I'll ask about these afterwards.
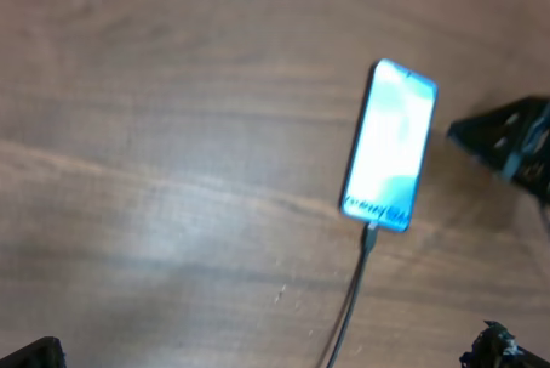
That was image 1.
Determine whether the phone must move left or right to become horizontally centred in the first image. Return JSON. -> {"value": "left"}
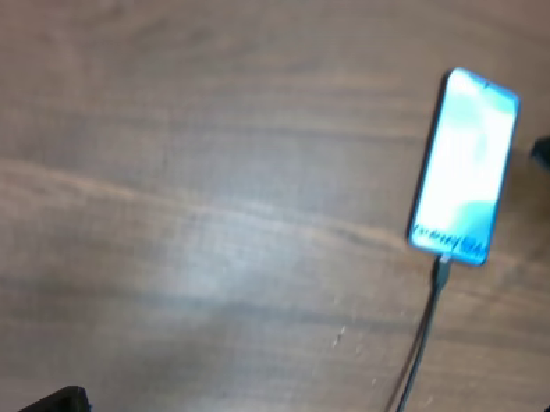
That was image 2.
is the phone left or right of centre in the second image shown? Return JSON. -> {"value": "right"}
